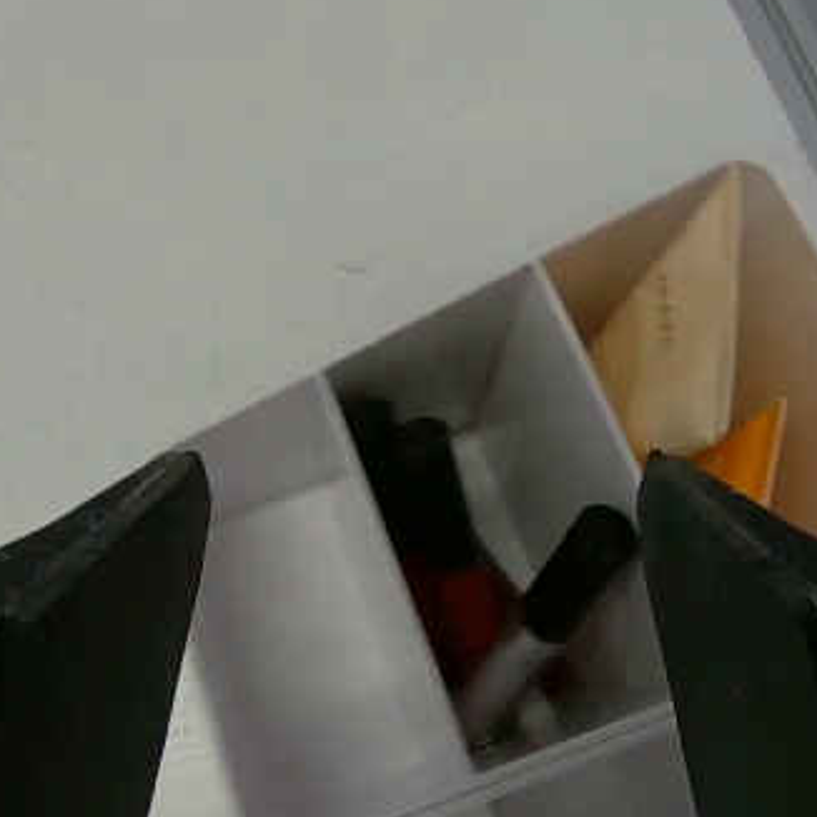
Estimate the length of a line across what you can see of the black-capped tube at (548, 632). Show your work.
Actual size ≈ 1.2 cm
Opposite edges: (517, 609), (565, 645)
Size in pixels = sqrt((565 - 517)^2 + (645 - 609)^2) = 60 px
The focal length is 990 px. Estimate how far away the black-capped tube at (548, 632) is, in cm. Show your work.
Distance from the camera = focal length * actual size / size in pixels = 990 * 1.2 / 60 = 19.8 cm
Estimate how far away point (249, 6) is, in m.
0.369
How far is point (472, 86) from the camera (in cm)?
36.3
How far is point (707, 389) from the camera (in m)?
0.177
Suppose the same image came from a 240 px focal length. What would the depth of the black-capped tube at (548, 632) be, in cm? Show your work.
Distance from the camera = focal length * actual size / size in pixels = 240 * 1.2 / 60 = 4.8 cm
